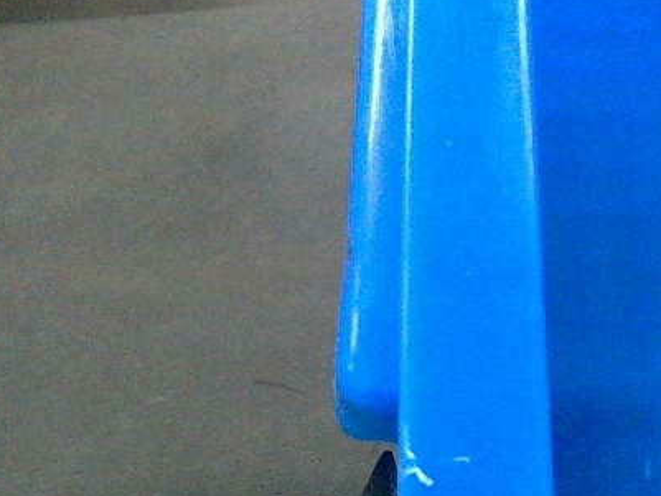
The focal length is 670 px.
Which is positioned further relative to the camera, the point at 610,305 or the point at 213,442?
the point at 213,442

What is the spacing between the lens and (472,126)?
0.076 m

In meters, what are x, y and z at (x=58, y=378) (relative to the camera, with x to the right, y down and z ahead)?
(-0.182, 0.088, 0.456)

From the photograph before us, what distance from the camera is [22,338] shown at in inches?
19.04

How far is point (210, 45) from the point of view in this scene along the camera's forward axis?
0.781 meters

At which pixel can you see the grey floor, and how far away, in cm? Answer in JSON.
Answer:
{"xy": [83, 325], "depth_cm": 48.9}

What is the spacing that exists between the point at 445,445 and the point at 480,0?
0.054m

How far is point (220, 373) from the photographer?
17.71 inches

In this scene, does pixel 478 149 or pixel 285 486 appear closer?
pixel 478 149

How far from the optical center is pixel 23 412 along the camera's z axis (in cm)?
43.7

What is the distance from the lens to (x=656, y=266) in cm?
23.7

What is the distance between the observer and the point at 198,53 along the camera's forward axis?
77.1cm

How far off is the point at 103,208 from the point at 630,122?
451 mm

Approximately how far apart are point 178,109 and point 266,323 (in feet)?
1.003

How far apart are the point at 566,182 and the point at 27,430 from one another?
361 millimetres

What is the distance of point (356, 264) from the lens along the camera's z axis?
0.078 metres

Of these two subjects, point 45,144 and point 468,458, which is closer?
point 468,458

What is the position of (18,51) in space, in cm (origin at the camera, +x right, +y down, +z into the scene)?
(-34.3, -21.5, 79.4)
